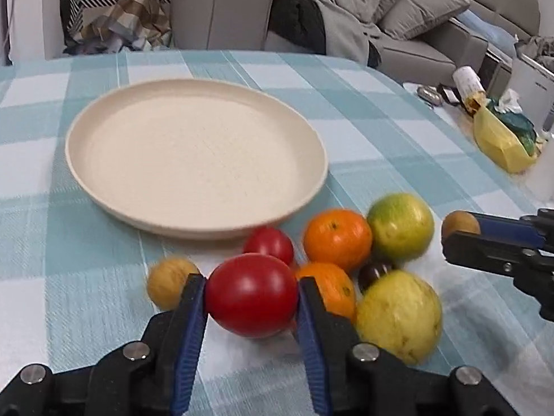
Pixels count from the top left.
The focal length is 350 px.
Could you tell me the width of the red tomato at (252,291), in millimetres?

30 millimeters, roughly.

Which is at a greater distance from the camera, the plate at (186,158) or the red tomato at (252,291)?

That's the plate.

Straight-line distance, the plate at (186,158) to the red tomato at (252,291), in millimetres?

Around 179 millimeters.

